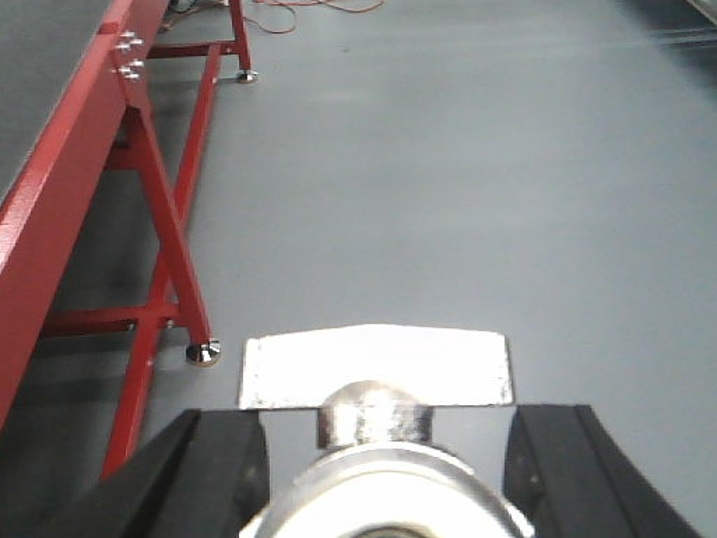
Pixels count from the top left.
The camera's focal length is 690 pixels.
Camera distance of the spot at pixel (112,109)? Use a full sentence. The spot at pixel (112,109) is at a depth of 0.98 m.
Point to the grey floor. (503,160)
